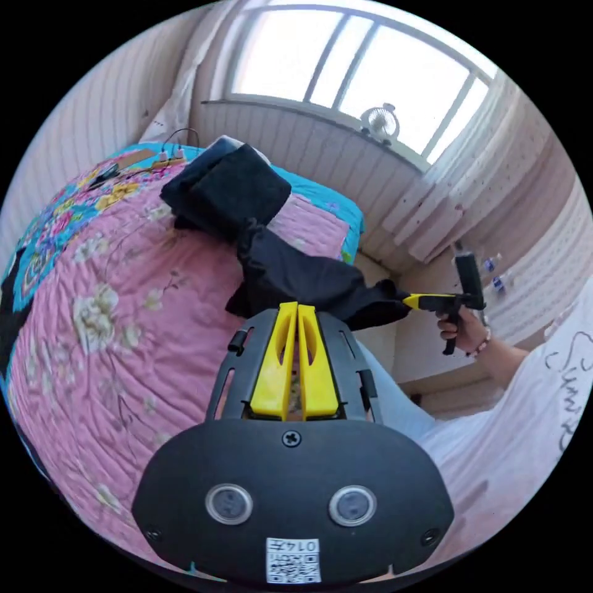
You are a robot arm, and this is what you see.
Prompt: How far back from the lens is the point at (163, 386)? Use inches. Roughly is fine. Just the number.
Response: 13

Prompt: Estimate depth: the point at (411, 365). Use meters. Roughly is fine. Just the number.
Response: 1.38

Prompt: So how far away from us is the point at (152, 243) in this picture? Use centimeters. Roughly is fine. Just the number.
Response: 49

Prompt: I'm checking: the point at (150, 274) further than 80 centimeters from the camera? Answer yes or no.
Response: no

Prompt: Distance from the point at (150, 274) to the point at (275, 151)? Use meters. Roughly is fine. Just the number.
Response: 2.01

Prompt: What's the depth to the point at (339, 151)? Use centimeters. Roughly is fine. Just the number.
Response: 137

